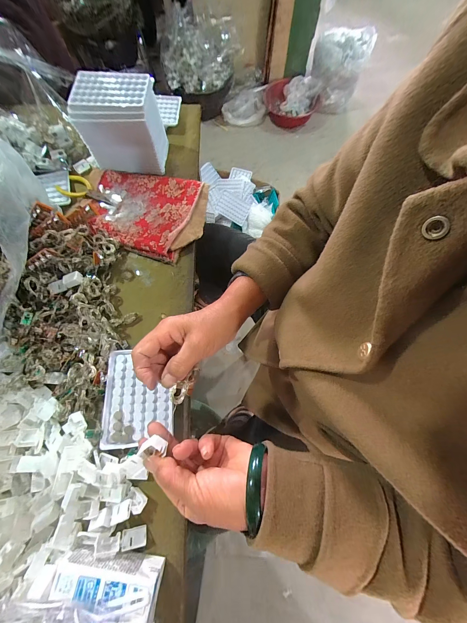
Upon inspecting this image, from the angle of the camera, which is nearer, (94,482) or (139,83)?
(94,482)

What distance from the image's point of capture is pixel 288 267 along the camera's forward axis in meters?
0.30

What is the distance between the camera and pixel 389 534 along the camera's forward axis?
196mm

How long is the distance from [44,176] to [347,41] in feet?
5.76

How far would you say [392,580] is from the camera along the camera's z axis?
189 mm

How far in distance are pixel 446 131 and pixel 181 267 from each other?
0.35m

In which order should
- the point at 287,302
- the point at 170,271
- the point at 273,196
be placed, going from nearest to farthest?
the point at 287,302
the point at 170,271
the point at 273,196

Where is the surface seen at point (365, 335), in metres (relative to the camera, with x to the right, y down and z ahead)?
(0.112, 0.020, 0.204)

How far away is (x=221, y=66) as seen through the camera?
1287 millimetres

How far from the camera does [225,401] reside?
1.01 metres

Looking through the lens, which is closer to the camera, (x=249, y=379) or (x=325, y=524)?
(x=325, y=524)

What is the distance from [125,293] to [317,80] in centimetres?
179.4

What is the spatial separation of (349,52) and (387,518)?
199.4cm

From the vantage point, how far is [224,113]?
1443 millimetres

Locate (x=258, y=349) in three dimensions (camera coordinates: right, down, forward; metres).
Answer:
(0.046, 0.068, 0.431)

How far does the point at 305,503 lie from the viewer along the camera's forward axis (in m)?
0.20

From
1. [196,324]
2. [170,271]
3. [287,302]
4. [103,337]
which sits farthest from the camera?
[170,271]

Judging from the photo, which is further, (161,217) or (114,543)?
(161,217)

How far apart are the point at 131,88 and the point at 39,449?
0.55 metres

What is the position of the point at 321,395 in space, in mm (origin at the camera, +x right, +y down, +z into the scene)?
(81, 77, 220)

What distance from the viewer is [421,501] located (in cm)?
15.0

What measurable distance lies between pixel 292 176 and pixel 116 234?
1306 mm

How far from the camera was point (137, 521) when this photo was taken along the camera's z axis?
0.981 ft
